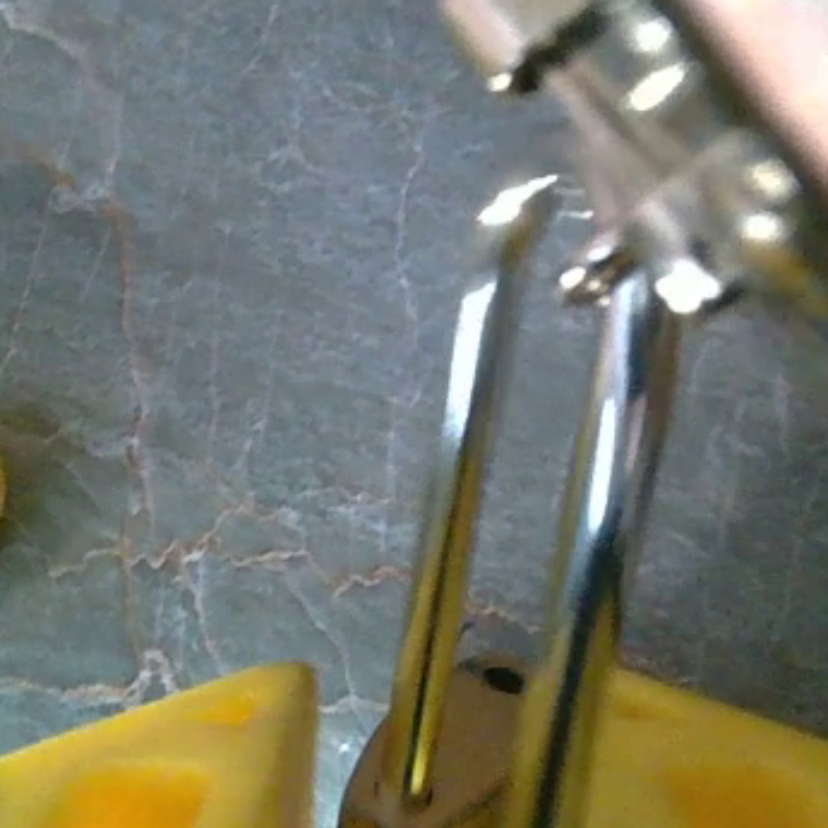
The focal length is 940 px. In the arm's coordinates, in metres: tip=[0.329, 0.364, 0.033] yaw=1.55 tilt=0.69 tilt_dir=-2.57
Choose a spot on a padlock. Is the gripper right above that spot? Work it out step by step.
Padlock: at (435, 805)
Spot straight below the gripper: (436, 705)
Error right in the image ≈ 0.005 m
Error up in the image ≈ -0.005 m
Image right, in the arm's axes = (cos(yaw), sin(yaw)) = (cos(1.55), sin(1.55)) = (0.021, 1.000)
Image up, in the arm's axes = (-sin(yaw), cos(yaw)) = (-1.000, 0.021)
Move = error right · image right + error up · image up = 0.005 · (0.021, 1.000) + (-0.005) · (-1.000, 0.021) = (0.005, 0.005) m
Target = tip + move = (0.329, 0.364) + (0.005, 0.005) = (0.334, 0.369) m
Distance to move = √(0.005² + 0.005²) = 0.007 m
Lined up (within 0.02 m)? 0.007 < 0.02, so yes
